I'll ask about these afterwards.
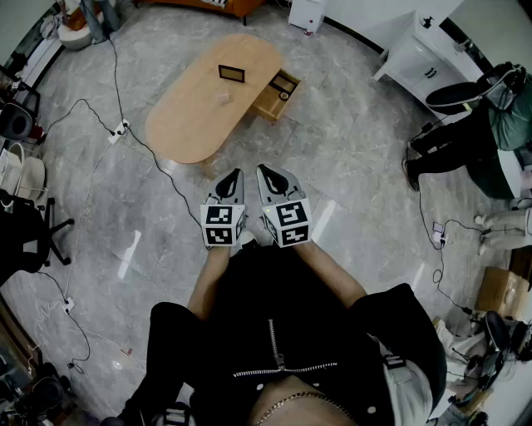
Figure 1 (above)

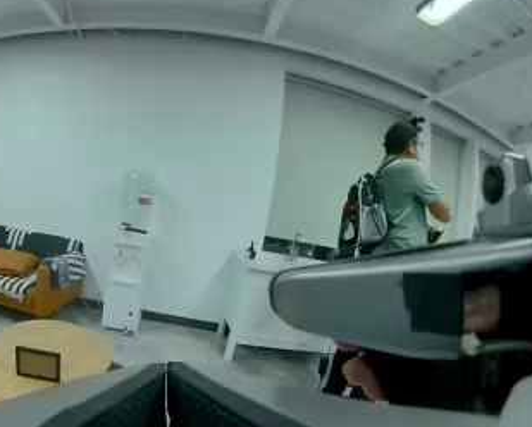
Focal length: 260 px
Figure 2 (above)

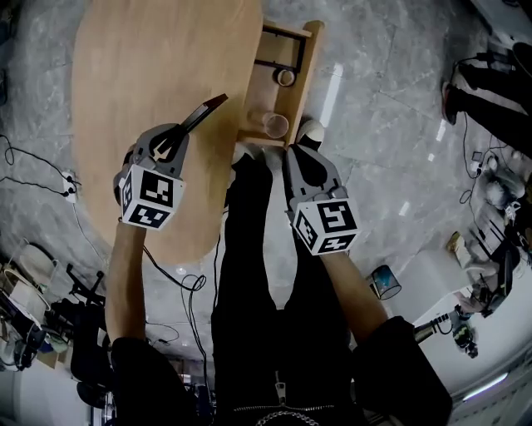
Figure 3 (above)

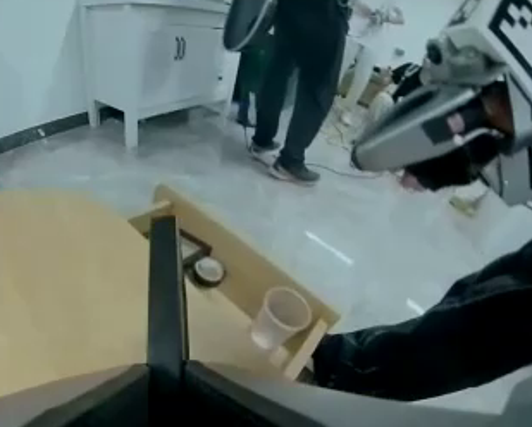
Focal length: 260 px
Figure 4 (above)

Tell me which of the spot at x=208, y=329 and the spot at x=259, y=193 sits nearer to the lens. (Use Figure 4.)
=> the spot at x=208, y=329
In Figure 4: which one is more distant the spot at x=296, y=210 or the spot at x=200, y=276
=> the spot at x=296, y=210
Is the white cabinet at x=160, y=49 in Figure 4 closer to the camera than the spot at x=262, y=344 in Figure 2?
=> yes
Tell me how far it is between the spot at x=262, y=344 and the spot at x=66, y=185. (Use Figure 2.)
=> about 6.9 ft
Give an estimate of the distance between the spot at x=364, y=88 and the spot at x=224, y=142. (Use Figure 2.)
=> about 5.4 ft
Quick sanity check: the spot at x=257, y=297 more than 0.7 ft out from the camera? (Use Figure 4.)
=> yes
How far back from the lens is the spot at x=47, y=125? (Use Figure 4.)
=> about 3.7 ft
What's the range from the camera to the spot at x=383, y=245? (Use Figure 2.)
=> about 4.6 ft
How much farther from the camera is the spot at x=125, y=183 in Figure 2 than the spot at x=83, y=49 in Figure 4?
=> 2.1 ft
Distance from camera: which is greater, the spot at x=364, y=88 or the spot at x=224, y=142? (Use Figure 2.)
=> the spot at x=364, y=88
